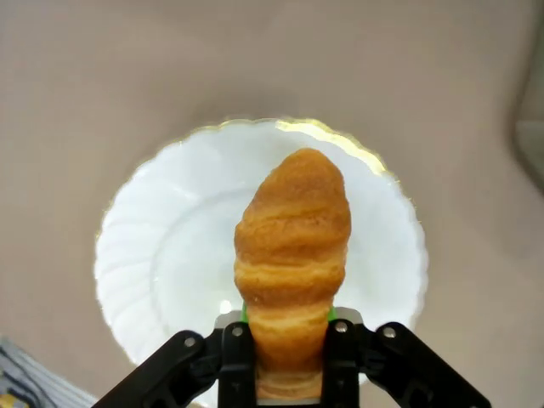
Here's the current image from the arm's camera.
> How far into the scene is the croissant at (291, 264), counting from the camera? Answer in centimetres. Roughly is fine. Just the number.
10
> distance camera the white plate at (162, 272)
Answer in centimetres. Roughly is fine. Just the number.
19
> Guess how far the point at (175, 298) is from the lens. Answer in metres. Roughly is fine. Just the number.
0.19
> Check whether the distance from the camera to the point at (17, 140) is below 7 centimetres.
No.
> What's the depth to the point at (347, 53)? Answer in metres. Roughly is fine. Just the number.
0.16
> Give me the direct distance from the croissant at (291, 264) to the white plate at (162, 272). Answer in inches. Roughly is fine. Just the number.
5
